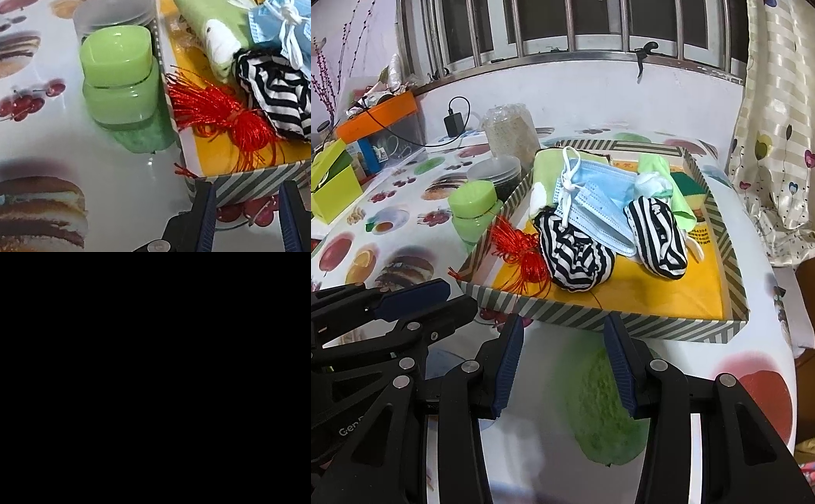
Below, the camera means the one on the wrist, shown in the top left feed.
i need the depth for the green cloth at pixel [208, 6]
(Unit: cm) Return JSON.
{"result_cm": 21.3}
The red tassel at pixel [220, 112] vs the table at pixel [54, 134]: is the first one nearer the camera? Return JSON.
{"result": true}
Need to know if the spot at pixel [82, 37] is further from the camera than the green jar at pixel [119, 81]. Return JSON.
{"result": true}
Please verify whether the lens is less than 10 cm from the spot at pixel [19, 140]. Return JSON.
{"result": false}
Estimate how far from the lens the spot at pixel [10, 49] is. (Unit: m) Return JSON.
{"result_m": 0.321}
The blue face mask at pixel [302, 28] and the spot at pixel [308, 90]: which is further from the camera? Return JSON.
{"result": "spot at pixel [308, 90]"}
